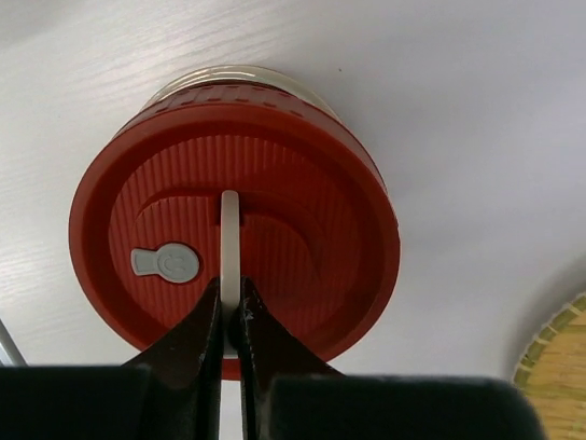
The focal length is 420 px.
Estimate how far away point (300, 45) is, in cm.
21.1
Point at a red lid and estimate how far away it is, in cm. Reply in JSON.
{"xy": [319, 223], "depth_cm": 14.2}
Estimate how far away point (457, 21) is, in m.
0.200
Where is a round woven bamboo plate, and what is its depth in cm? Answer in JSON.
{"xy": [550, 370], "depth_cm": 25.0}
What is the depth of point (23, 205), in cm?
26.3
